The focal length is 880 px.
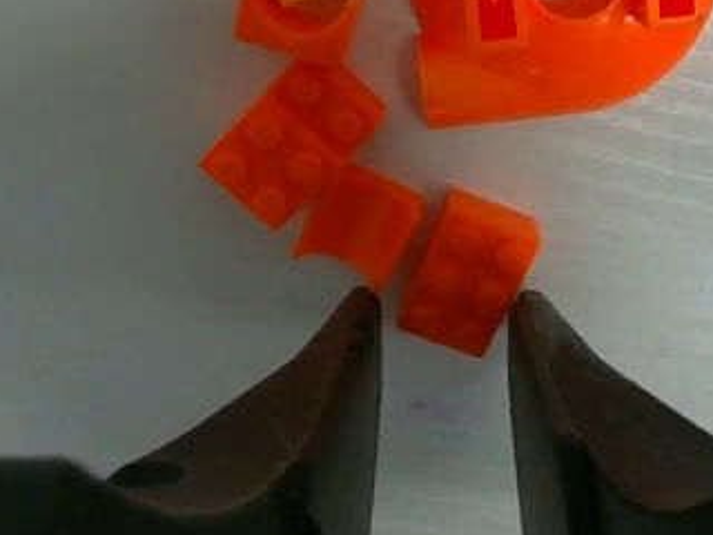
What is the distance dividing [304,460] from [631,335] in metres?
0.089

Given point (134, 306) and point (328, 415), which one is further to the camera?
point (134, 306)

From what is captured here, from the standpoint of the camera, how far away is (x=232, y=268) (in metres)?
0.153

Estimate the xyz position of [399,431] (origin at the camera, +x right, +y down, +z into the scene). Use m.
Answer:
(0.008, 0.030, 0.165)

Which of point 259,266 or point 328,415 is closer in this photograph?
point 328,415

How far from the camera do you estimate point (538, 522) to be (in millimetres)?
102

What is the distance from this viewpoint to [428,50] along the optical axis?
5.05 inches

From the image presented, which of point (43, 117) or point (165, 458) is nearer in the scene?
point (165, 458)

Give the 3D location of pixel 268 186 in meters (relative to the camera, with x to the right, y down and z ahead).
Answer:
(-0.013, -0.012, 0.134)

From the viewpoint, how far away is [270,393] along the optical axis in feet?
0.332

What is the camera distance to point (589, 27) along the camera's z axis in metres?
0.122

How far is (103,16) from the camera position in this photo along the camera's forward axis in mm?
134

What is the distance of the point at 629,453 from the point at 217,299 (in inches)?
3.59

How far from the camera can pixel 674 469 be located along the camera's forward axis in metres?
0.074

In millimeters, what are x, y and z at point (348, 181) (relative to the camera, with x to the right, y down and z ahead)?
(-1, -14, 139)

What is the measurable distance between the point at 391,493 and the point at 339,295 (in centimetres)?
4.3

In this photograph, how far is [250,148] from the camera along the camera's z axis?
13.2cm

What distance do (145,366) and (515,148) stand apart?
7.6 cm

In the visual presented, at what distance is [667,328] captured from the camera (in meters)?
0.151

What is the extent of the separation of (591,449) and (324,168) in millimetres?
66

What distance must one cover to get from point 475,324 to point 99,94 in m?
0.070
